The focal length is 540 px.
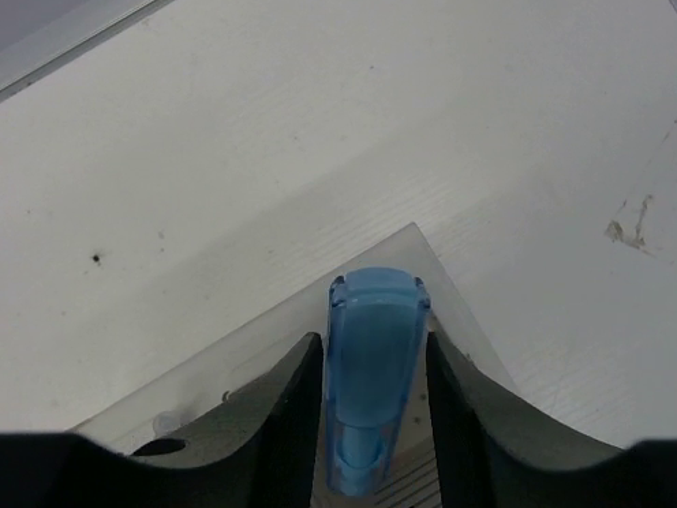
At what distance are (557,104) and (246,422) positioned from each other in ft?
0.955

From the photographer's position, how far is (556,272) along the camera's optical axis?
305mm

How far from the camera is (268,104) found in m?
0.321

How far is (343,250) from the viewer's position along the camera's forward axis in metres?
0.312

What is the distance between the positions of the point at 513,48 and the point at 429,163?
0.284 ft

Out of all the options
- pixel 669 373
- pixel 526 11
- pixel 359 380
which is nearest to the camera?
pixel 359 380

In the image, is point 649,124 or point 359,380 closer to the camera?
point 359,380

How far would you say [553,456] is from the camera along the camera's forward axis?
66mm

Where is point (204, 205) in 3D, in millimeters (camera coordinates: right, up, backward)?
(-77, 28, -319)

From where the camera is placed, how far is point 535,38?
1.035 feet

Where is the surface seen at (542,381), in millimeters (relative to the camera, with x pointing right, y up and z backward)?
(118, -74, -300)

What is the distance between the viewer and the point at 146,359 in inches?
12.34

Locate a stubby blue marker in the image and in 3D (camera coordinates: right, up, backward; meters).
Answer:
(371,384), at (0.009, -0.035, -0.144)

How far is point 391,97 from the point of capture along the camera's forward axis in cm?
31.8

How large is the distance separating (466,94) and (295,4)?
0.377ft

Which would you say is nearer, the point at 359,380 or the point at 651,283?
the point at 359,380

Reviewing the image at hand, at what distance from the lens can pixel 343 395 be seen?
0.480 ft

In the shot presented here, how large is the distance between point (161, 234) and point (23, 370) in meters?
0.111
